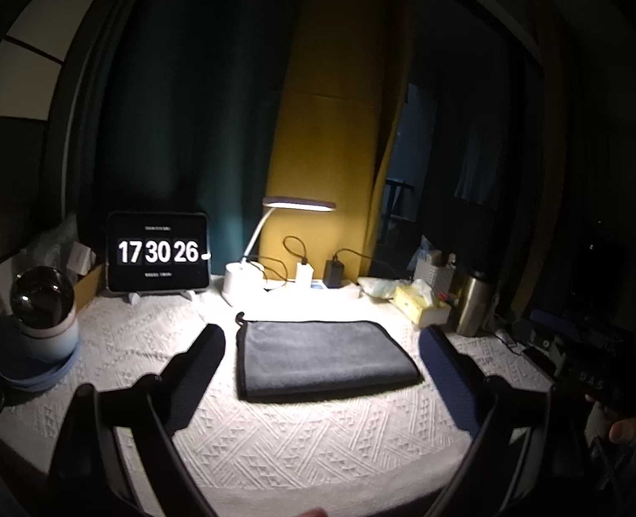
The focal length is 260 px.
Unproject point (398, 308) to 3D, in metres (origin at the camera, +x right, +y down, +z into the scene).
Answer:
(0.220, 0.137, 0.671)

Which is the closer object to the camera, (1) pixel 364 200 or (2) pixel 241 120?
(2) pixel 241 120

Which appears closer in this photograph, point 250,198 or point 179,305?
point 179,305

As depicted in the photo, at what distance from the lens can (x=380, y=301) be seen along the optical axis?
704 mm

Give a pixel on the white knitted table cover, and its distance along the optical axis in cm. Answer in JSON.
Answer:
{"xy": [300, 440], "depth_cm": 26.4}

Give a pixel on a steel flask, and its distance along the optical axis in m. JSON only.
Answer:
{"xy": [473, 305], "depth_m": 0.531}

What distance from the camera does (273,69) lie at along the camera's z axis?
0.501 m

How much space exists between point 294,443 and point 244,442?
6.2cm

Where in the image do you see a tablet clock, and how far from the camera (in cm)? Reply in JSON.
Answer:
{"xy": [157, 252], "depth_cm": 49.8}

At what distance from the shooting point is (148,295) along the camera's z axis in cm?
48.3

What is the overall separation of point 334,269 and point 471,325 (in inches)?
15.02

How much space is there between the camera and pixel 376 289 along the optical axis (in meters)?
0.664

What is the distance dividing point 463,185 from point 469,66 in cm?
98.3

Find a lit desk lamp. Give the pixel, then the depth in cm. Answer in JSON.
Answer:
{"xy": [299, 204], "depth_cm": 43.8}

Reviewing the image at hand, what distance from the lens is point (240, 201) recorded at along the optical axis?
60.4 cm

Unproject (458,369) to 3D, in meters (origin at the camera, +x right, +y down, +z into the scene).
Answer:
(0.051, 0.040, 0.077)

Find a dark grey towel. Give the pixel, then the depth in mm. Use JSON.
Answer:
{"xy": [325, 357], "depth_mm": 425}

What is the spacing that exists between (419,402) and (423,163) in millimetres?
2288

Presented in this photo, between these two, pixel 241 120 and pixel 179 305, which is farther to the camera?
pixel 241 120

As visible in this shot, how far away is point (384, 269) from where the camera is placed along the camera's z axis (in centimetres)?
80.1

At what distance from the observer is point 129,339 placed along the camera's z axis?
34.0 centimetres

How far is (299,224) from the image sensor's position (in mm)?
648

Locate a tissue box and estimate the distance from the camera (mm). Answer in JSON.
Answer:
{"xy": [421, 307], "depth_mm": 538}
